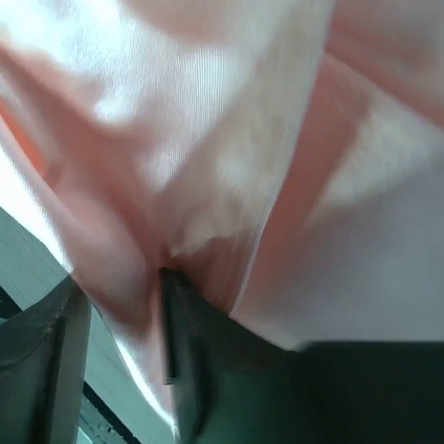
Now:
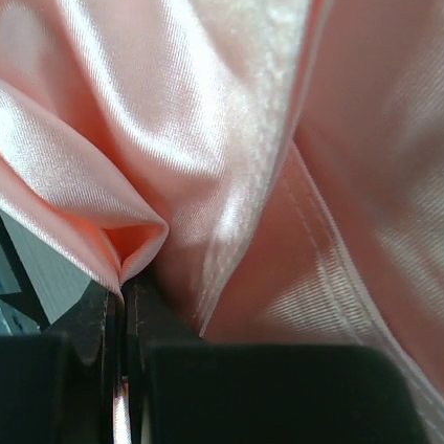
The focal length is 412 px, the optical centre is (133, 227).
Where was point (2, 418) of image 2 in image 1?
on the gripper
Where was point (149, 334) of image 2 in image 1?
on the gripper
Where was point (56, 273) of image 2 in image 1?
[12, 268]
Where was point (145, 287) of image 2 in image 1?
on the gripper
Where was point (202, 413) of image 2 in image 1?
on the gripper
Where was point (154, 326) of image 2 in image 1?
on the gripper
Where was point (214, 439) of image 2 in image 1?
on the gripper
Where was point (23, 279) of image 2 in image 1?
out of view
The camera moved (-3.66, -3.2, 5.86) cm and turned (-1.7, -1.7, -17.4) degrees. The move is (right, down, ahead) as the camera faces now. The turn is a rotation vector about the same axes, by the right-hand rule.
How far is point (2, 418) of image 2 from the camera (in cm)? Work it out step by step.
Match in image 1: it moves with the camera, so can't triangulate
Depth by eye ≈ 3.0 cm
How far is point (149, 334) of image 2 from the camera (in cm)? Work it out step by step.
Match in image 1: it moves with the camera, so can't triangulate
Depth by eye ≈ 8.4 cm
